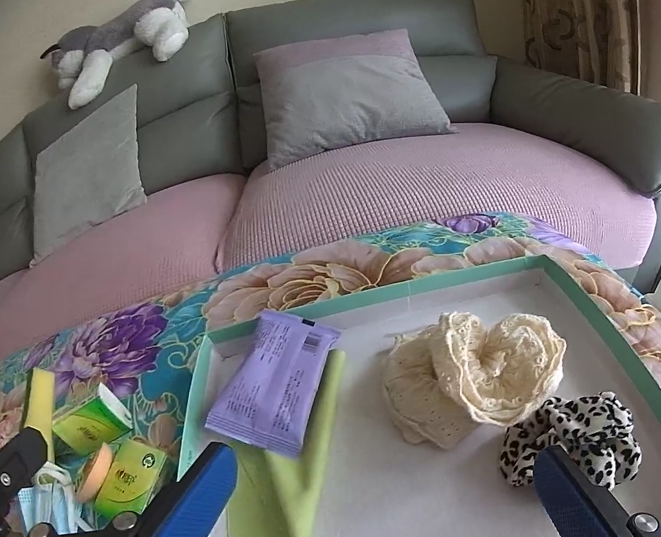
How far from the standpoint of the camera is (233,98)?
0.91 meters

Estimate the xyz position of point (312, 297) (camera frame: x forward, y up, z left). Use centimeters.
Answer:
(33.1, -2.7, 1.7)

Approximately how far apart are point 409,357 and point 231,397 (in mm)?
115

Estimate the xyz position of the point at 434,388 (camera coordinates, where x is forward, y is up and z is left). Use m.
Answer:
(0.185, -0.067, -0.058)

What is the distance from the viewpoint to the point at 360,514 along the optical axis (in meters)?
0.16

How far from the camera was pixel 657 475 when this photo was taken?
11.0cm

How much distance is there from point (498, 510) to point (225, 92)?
1.08 meters

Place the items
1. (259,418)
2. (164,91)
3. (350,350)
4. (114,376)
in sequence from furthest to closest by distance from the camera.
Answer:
(164,91), (114,376), (350,350), (259,418)

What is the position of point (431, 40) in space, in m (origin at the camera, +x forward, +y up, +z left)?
(0.903, 0.720, -0.267)

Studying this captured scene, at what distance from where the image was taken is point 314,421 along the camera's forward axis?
204mm

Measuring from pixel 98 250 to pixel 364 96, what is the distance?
0.62m

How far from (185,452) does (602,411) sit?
0.780ft

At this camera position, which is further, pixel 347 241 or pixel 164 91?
pixel 164 91

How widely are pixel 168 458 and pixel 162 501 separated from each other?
0.530 ft

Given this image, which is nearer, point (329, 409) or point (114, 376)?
point (329, 409)

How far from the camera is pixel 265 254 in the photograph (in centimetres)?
47.5

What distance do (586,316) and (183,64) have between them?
43.69 inches

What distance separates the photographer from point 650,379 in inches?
5.56

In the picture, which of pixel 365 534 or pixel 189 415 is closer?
pixel 365 534

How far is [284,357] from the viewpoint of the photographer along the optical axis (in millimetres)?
232

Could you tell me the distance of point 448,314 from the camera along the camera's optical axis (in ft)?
0.67

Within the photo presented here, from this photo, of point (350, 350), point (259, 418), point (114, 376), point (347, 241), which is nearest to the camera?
point (259, 418)

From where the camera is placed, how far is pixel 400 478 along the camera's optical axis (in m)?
0.17
